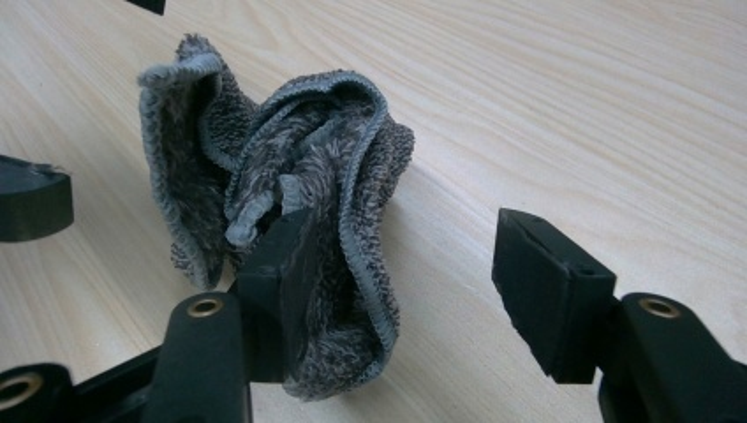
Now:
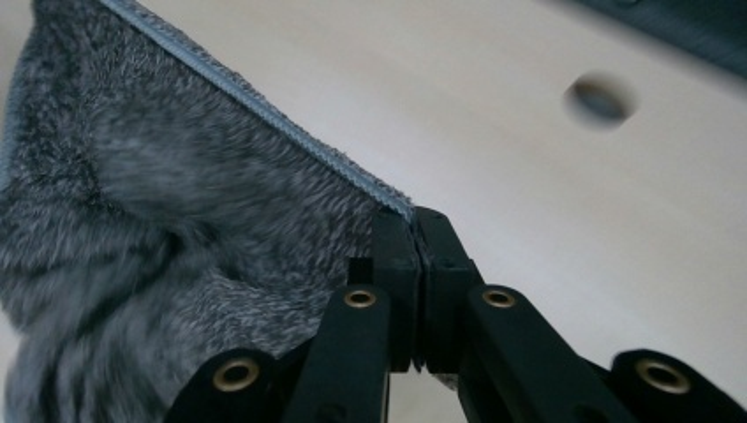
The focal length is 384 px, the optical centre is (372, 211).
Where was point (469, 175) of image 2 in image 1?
[690, 67]
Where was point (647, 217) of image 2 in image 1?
out of view
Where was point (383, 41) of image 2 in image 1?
out of view
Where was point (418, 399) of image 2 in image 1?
[694, 288]
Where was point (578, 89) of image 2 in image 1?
out of view
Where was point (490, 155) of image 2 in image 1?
[711, 49]
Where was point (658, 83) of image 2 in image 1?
out of view
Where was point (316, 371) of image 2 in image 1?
on the gripper
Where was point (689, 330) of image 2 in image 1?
out of view
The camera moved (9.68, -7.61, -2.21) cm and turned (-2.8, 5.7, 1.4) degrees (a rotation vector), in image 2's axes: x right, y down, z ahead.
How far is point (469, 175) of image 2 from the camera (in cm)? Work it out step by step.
In image 1: (690, 67)
Lens distortion: small
Without the rotation = (690, 67) rotated by (2.8, -5.7, -1.4) degrees = (632, 50)
Disparity in x = 632 - 469 = 163 px
Pixels from centre = 632 - 372 = 260 px
Depth = (focal length * move right - pixels from centre * move ahead) / disparity = (384 * 9.68 - 260 * (-2.21)) / 163 = (3717.12 - (-574.6)) / 163 = 4291.72 / 163 = 26.3 cm
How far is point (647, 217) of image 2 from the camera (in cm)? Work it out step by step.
In image 1: out of view, so can't triangulate
Depth by eye: about 24.9 cm
